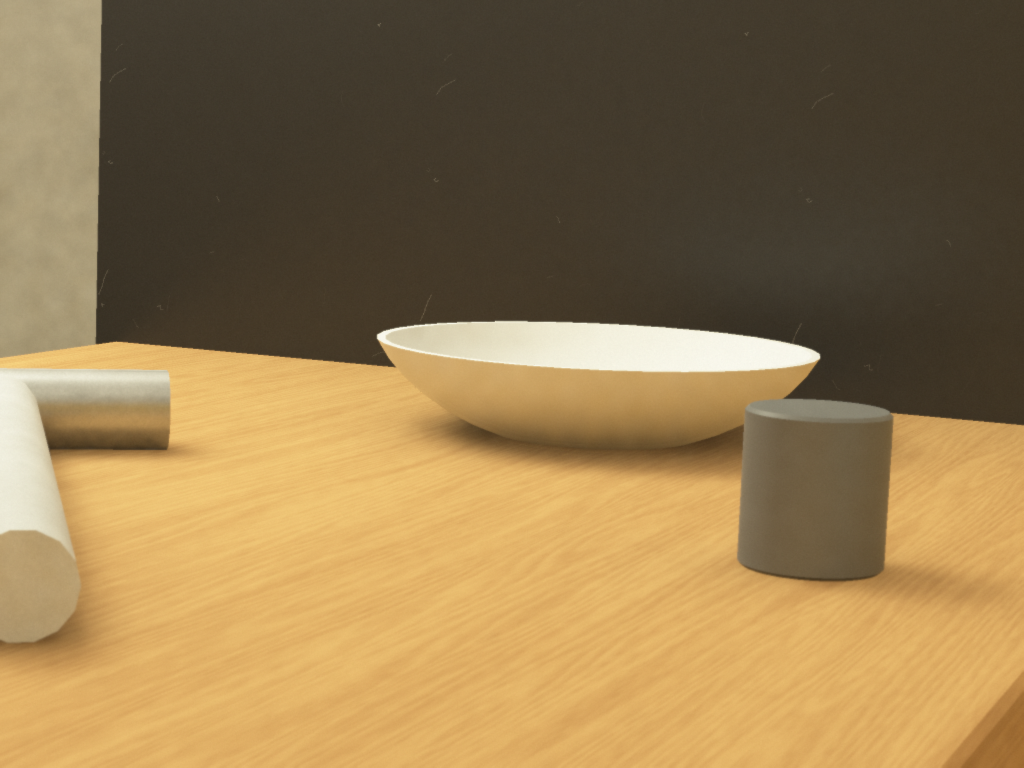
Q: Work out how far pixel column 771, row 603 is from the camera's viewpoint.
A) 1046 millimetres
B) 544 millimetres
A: B
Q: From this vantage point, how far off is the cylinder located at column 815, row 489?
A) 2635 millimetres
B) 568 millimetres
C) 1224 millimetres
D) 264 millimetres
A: B
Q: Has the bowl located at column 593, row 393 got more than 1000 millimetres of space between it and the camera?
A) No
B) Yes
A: A
